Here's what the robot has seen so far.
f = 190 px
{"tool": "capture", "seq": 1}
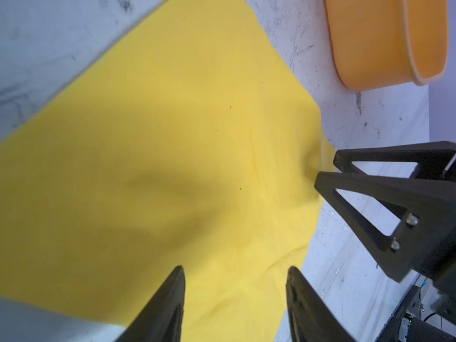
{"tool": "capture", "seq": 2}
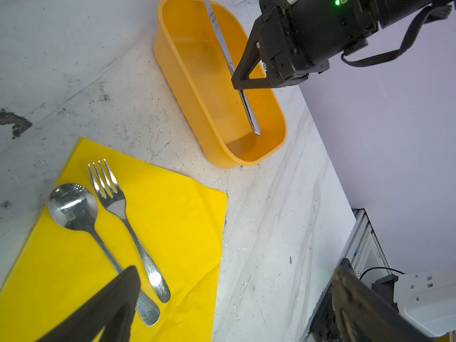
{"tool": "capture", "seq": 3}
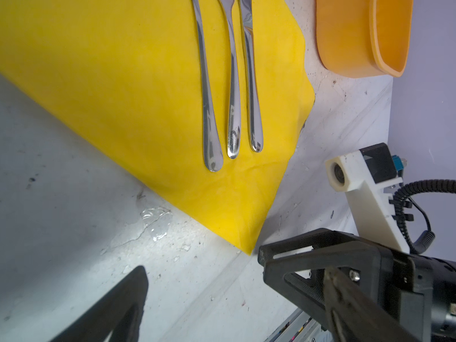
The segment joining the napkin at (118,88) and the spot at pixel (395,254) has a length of 216 mm.
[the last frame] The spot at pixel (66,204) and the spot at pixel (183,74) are 99 mm apart.
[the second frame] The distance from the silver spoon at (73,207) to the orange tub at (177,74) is 186 mm.
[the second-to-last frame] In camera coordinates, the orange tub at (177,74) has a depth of 261 mm.
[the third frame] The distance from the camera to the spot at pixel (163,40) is 123 mm.
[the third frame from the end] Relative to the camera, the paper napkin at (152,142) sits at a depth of 107 mm.
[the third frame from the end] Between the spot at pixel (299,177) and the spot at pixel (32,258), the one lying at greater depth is the spot at pixel (299,177).
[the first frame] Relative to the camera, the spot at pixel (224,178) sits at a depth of 131 mm.
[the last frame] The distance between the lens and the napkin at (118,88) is 111 mm.
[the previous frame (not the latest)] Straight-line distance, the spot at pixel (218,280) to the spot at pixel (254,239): 88 mm.
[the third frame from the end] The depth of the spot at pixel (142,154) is 105 mm.
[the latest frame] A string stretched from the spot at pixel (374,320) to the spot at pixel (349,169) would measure 125 mm.
